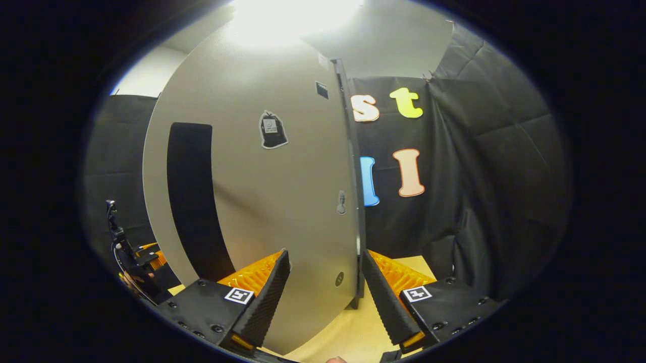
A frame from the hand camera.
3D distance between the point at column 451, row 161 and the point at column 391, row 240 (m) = 0.677
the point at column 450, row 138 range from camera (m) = 0.735
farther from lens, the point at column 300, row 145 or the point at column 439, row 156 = point at column 439, row 156
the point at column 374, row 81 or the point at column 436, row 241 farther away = point at column 374, row 81
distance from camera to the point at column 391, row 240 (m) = 0.892
